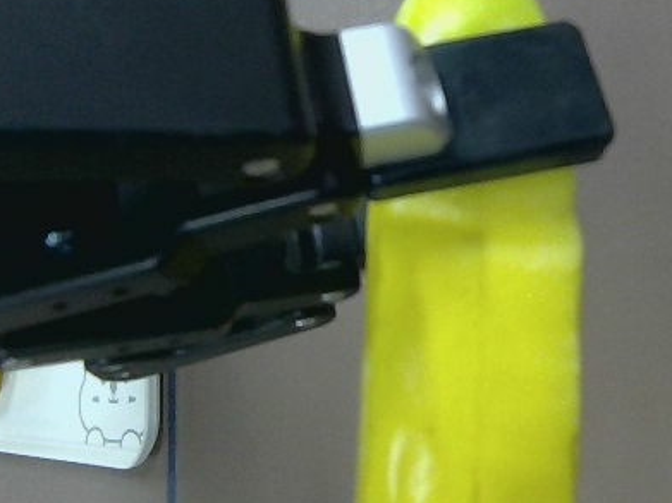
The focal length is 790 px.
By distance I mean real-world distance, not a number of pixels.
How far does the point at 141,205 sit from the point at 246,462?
15.45 inches

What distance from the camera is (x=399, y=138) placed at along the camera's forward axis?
0.095m

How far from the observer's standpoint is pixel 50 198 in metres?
0.106

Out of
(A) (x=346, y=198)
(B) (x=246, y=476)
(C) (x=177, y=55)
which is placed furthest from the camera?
(B) (x=246, y=476)

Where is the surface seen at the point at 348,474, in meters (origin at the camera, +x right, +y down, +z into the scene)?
(0.006, 0.112, 0.411)

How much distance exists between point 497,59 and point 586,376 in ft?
0.775

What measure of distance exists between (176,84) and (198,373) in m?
0.461

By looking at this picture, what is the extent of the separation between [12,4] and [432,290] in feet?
0.212

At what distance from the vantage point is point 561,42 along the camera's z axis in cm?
10.2

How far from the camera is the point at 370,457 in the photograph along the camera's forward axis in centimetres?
11.5

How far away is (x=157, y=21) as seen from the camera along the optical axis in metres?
0.072

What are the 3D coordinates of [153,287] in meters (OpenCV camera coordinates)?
(-0.025, 0.005, 0.113)

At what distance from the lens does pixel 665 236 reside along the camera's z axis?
290 millimetres

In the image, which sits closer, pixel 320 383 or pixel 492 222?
pixel 492 222

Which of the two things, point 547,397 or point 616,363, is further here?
point 616,363

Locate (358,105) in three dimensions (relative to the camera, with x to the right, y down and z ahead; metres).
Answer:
(0.003, -0.018, 0.094)

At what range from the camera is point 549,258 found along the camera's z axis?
0.108 meters

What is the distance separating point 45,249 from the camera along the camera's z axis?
10.9 centimetres

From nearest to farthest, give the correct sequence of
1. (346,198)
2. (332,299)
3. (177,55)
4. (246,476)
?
(177,55) < (346,198) < (332,299) < (246,476)

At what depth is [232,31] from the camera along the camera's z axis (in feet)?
0.244

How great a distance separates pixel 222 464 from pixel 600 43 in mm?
328

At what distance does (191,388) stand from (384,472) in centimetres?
42.6

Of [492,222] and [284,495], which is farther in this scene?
[284,495]
